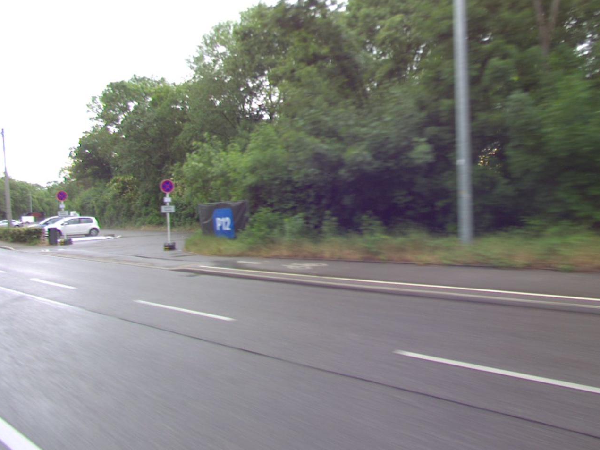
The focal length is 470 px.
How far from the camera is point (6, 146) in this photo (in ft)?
128

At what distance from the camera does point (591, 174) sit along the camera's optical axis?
10710mm

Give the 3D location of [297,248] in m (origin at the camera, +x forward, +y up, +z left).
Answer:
(15.28, -0.73, 0.06)

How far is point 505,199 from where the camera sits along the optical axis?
44.2ft

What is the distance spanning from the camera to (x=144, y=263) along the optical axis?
724 inches

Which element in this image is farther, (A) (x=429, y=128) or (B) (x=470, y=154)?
(A) (x=429, y=128)

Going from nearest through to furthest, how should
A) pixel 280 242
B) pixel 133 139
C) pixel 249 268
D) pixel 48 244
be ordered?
1. pixel 249 268
2. pixel 280 242
3. pixel 48 244
4. pixel 133 139

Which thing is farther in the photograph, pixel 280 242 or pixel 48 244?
pixel 48 244

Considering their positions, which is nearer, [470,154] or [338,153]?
[470,154]

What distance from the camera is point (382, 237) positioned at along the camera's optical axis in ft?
43.9

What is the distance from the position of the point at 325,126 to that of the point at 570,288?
952 cm

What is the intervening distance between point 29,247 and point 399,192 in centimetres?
2596

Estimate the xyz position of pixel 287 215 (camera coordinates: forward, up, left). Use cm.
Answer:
(1840, 36, 44)

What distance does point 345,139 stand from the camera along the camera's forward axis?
51.9 feet

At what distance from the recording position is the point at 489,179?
511 inches

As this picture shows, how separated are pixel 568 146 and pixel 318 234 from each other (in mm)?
9014

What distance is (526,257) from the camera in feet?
33.0

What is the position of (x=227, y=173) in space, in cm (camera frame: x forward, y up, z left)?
(2169, 226, 320)

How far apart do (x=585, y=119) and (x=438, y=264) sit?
4.86m

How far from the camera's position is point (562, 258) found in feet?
31.3

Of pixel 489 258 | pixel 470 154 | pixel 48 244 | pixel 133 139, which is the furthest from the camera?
pixel 133 139

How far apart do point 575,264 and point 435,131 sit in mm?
5752

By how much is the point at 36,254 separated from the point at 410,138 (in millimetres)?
21889
